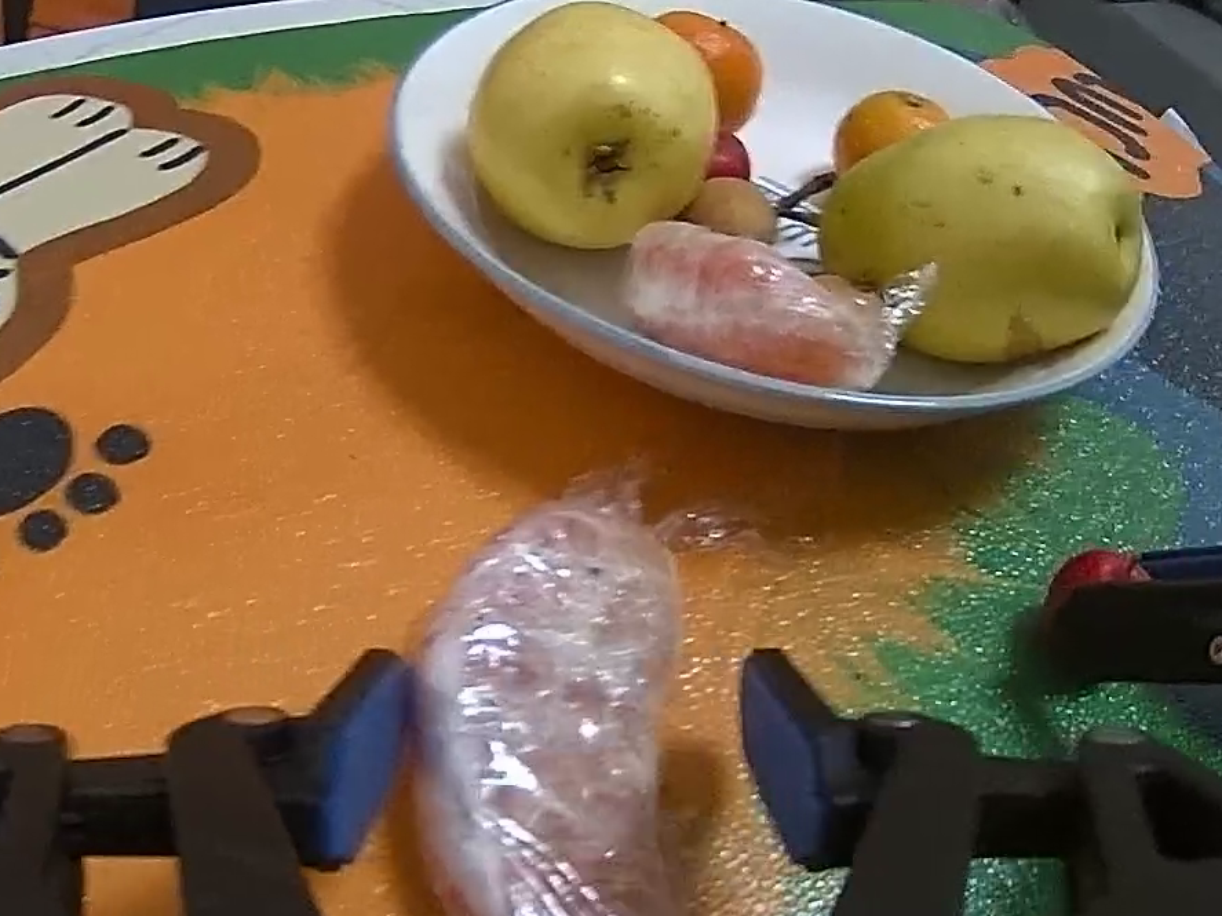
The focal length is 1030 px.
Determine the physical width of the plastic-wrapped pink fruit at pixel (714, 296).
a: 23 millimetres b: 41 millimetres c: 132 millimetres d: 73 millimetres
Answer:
a: 23 millimetres
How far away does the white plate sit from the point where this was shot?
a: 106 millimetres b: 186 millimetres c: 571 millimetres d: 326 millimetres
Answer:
d: 326 millimetres
